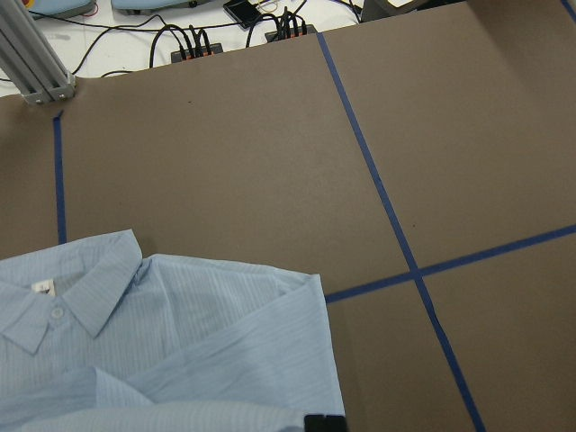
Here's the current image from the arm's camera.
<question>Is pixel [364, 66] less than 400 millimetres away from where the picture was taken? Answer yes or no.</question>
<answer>No</answer>
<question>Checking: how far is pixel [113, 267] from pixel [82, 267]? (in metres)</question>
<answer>~0.038 metres</answer>
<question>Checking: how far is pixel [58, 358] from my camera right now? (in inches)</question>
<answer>17.5 inches, roughly.</answer>
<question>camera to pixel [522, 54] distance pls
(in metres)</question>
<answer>Close to 0.627 metres.</answer>
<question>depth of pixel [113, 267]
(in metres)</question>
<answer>The camera is 0.490 metres from pixel [113, 267].</answer>
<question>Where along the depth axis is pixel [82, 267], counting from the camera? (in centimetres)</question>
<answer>It's 49.2 centimetres away.</answer>
